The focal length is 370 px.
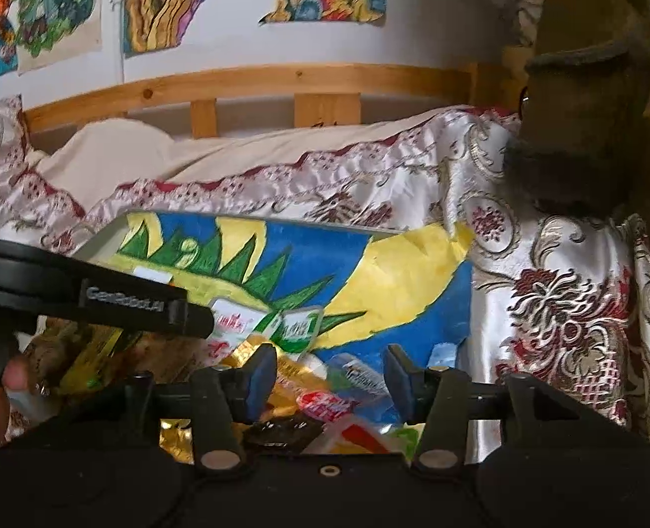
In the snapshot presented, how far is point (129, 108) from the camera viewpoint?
59.8cm

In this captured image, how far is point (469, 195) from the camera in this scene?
36.8 cm

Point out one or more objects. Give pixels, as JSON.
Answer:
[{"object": "dark snack packet", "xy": [284, 433]}]

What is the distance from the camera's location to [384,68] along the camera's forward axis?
593 millimetres

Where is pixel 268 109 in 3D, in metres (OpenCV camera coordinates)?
(-0.104, -0.279, 0.630)

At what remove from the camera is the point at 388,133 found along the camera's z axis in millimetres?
551

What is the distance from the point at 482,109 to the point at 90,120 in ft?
2.355

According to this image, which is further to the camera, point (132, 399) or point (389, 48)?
point (389, 48)

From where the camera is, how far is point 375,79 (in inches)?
23.70

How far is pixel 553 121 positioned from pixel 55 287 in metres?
0.352

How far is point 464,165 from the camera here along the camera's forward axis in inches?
15.02

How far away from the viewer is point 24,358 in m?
0.194

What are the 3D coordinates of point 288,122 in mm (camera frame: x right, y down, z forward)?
(-66, -257, 643)

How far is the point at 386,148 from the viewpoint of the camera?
0.520 m

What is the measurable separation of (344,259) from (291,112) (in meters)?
0.411

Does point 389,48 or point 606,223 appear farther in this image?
point 389,48

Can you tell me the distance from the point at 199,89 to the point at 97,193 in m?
0.259

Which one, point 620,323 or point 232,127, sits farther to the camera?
point 232,127
